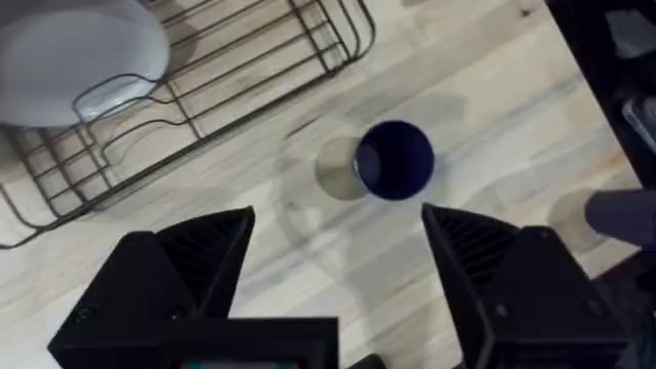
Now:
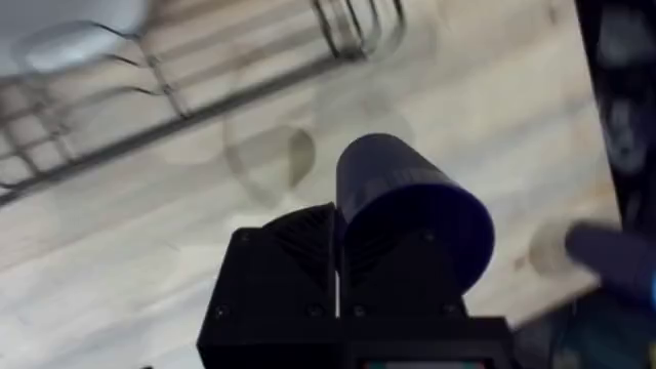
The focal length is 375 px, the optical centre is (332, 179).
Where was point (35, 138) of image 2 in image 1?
[86, 175]
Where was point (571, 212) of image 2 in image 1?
[585, 185]
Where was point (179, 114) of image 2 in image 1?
[199, 138]
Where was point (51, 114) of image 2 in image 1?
[98, 152]
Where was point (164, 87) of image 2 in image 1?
[187, 117]
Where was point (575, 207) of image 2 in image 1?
[589, 183]
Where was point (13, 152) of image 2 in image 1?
[67, 189]
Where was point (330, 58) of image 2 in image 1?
[323, 74]
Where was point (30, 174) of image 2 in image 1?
[80, 205]
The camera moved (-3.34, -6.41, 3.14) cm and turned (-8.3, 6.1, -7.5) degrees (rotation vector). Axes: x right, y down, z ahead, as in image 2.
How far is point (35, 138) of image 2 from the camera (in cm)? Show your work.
In image 1: (86, 175)
Lens distortion: small
Without the rotation = (86, 175) rotated by (8.3, -6.1, 7.5) degrees = (25, 79)
Parallax in y = 79 - 138 = -59 px
Pixels from centre = 79 - 179 = -100 px
Depth = (focal length * move down - pixels from centre * move ahead) / parallax = (375 * (-6.41) - (-100) * 3.14) / (-59) = (-2403.75 - (-314)) / (-59) = -2089.75 / (-59) = 35.4 cm
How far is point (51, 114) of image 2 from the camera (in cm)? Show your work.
In image 1: (98, 152)
Lens distortion: small
Without the rotation = (98, 152) rotated by (8.3, -6.1, 7.5) degrees = (40, 55)
Parallax in y = 55 - 114 = -59 px
Pixels from centre = 55 - 179 = -124 px
Depth = (focal length * move down - pixels from centre * move ahead) / parallax = (375 * (-6.41) - (-124) * 3.14) / (-59) = (-2403.75 - (-389.36)) / (-59) = -2014.39 / (-59) = 34.1 cm
